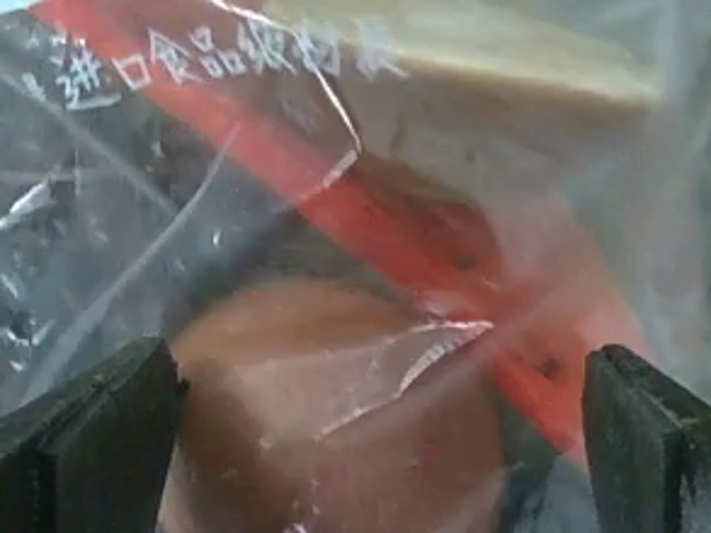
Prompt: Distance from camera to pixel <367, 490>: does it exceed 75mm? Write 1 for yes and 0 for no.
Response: 1

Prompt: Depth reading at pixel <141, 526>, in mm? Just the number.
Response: 129

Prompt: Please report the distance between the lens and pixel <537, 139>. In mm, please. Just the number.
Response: 128

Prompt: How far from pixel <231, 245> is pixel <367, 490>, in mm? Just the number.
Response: 47

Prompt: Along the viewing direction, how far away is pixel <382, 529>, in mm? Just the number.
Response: 150

